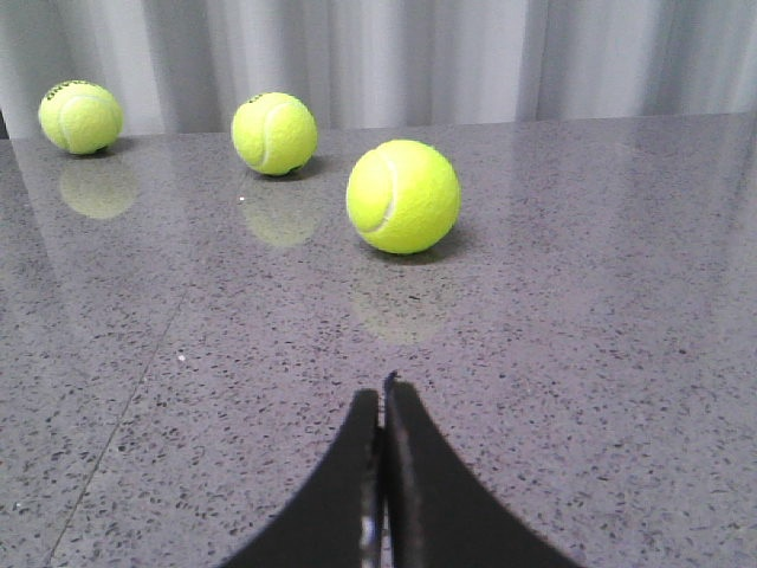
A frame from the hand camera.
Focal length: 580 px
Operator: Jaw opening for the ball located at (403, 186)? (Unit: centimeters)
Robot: 6.5 centimeters
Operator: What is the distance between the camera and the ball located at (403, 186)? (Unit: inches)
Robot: 12.4 inches
